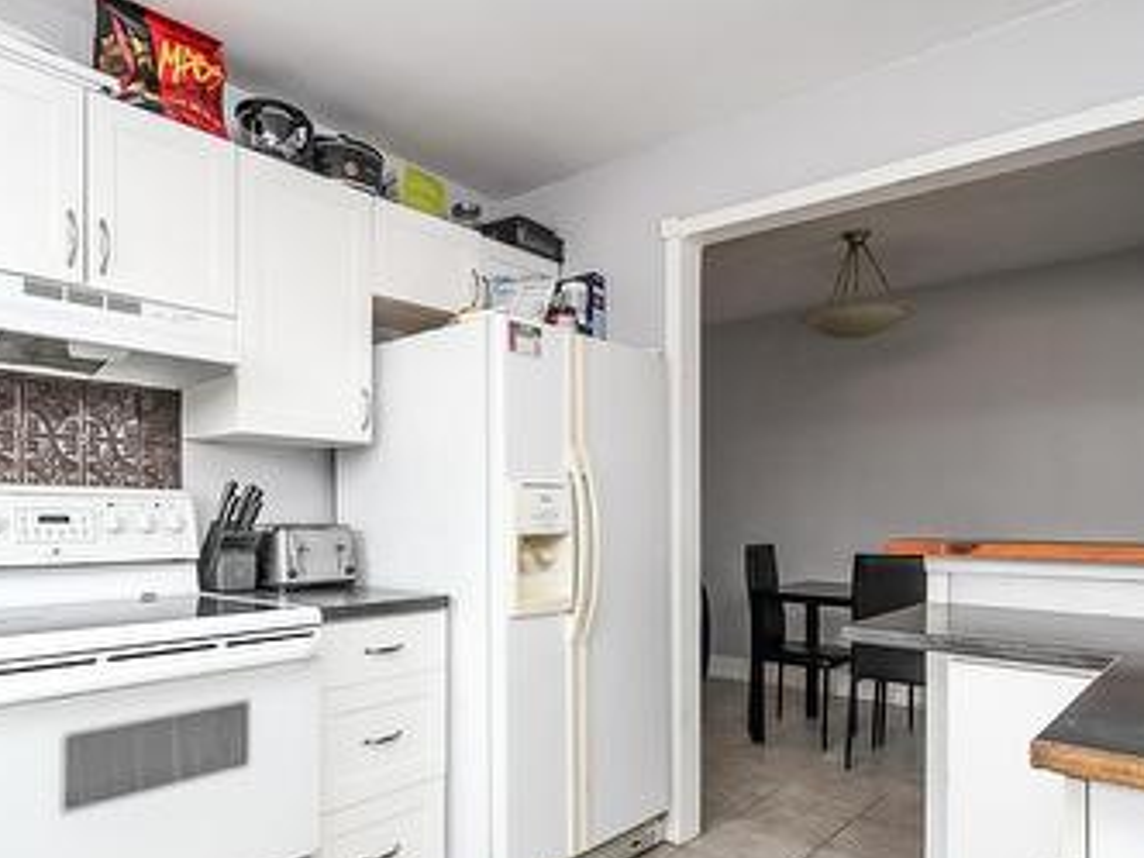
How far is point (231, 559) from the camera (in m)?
2.311
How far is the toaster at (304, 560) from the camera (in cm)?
239.5
